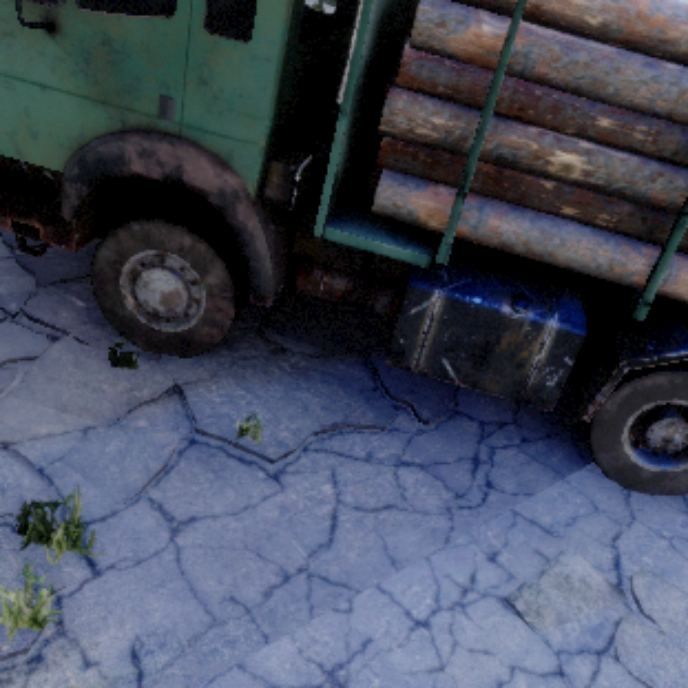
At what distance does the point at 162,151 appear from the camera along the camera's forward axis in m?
5.20

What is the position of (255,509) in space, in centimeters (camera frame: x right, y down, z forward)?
(-59, 113, 496)

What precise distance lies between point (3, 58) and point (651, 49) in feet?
14.6

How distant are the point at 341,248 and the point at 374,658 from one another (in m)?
3.11

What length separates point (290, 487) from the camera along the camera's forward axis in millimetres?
5214

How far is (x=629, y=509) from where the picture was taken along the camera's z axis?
19.1 ft

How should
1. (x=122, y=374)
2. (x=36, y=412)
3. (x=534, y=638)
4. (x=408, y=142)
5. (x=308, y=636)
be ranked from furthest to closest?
(x=122, y=374), (x=36, y=412), (x=408, y=142), (x=534, y=638), (x=308, y=636)

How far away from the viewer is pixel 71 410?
5.42 meters

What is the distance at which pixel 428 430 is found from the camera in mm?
6160

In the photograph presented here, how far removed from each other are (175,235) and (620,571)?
13.9ft

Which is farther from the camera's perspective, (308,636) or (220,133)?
(220,133)

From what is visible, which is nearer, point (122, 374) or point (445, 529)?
point (445, 529)

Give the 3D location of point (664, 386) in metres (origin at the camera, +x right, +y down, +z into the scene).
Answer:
(2.56, 0.33, 5.51)

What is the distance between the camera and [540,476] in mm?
5940

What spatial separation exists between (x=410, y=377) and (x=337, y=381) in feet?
2.46

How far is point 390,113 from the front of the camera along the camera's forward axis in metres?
4.66

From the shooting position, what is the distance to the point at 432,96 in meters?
4.75

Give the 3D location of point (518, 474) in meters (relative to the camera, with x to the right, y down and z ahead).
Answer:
(1.48, 1.09, 5.90)

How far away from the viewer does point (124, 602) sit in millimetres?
4158

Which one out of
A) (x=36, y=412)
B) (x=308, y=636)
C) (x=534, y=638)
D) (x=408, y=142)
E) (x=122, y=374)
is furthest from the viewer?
(x=122, y=374)

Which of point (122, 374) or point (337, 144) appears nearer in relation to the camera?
point (337, 144)

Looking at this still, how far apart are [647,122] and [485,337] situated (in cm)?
187

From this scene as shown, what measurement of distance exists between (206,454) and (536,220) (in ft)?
9.63
